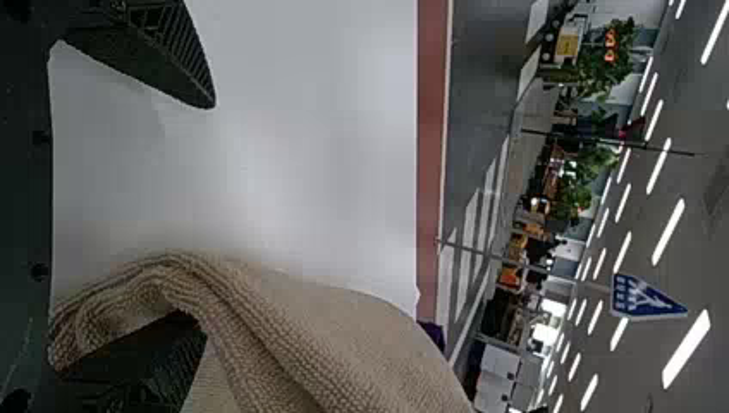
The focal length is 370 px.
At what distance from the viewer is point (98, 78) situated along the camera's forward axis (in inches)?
5.79

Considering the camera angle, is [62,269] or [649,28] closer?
[62,269]

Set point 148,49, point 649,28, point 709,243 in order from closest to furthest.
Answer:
1. point 148,49
2. point 709,243
3. point 649,28

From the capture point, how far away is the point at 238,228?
0.775ft

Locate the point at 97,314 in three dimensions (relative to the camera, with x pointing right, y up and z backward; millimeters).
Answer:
(-121, -49, -166)

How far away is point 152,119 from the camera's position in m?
0.172

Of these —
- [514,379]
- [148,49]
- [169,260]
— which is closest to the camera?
[148,49]

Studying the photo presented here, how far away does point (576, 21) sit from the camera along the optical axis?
25.421 ft

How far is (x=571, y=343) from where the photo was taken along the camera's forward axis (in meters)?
8.200

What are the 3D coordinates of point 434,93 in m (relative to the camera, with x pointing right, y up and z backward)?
(0.524, 0.841, -2.812)

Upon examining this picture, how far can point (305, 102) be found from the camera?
0.863 feet

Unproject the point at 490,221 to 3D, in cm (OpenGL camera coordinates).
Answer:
(211.0, -27.1, -622.6)

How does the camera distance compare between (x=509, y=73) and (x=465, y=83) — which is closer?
(x=465, y=83)

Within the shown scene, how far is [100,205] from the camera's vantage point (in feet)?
0.528

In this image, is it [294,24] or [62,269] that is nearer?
[62,269]

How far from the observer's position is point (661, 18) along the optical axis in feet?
29.166

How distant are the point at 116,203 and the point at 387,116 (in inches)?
10.54

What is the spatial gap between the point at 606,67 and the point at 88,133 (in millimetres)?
9546

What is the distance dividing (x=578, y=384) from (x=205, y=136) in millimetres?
8815

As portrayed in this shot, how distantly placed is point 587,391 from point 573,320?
2149 millimetres

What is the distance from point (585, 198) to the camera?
9343mm

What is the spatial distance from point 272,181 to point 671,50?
11.534m

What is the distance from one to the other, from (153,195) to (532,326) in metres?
9.535
